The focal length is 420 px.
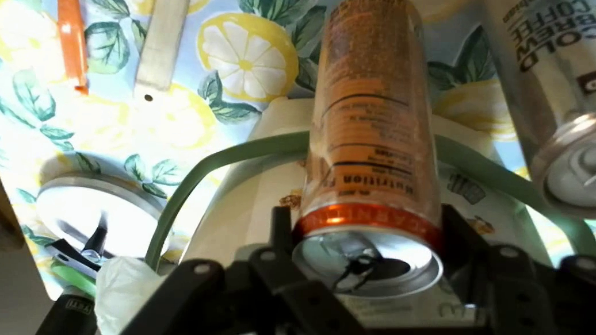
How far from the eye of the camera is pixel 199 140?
1.258 ft

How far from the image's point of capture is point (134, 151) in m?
0.405

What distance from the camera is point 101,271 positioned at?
224 mm

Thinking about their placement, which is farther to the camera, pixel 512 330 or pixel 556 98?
pixel 556 98

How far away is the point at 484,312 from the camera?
10.8 centimetres

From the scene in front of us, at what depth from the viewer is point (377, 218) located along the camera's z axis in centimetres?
13.5

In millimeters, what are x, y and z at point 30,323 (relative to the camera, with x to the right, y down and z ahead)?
(-848, 495, 1309)

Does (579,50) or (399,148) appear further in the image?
(579,50)

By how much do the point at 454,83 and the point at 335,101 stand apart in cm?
17.2

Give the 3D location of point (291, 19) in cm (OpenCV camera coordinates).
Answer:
(-0.5, -10.0, 28.8)

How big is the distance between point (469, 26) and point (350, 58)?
0.441ft

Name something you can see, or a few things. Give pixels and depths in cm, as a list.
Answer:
- silver coffee can (554,54): 17.7 cm

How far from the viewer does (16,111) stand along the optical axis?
38.8cm

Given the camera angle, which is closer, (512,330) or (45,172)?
(512,330)

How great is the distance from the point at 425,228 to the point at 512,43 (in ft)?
0.374

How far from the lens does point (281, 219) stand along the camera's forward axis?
14.9cm

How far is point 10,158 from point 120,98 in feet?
0.583

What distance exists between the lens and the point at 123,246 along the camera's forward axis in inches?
19.38
